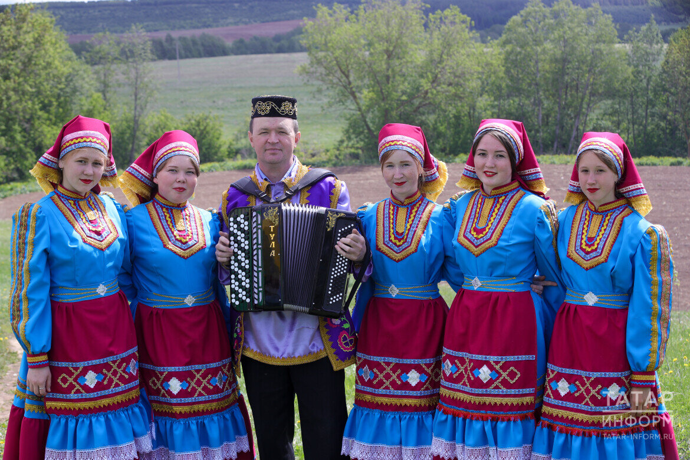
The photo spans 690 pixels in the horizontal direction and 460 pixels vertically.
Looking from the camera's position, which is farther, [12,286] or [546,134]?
[546,134]

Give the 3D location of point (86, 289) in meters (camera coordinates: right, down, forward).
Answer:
(-1.52, 0.35, 3.50)

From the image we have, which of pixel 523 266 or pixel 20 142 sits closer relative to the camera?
pixel 523 266

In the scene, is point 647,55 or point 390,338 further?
point 647,55

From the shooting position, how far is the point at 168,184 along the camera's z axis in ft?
12.2

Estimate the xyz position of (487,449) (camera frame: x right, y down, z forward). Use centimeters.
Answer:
(82, 127, 344)

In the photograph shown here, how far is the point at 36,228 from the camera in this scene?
3404 millimetres

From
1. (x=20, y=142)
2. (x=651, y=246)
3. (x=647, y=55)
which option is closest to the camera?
(x=651, y=246)

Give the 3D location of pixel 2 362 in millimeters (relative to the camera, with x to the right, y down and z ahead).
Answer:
(-3900, 1512, 6766)

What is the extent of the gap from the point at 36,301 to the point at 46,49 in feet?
131

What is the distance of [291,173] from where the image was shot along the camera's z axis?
3.85 meters

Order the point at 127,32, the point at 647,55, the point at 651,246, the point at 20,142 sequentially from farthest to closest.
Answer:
1. the point at 127,32
2. the point at 647,55
3. the point at 20,142
4. the point at 651,246

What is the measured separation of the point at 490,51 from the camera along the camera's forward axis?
45312 mm

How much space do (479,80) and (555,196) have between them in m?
27.9

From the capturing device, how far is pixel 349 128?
133 ft

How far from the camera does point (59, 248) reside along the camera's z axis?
11.2 feet

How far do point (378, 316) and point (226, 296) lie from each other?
3.54ft

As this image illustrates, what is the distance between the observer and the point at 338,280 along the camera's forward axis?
357 centimetres

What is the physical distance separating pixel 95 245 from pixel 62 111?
41.9 meters

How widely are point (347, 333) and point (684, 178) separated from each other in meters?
23.6

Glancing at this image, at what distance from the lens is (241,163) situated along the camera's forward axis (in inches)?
1281

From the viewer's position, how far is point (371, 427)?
3.67 m

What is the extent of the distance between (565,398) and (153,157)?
115 inches
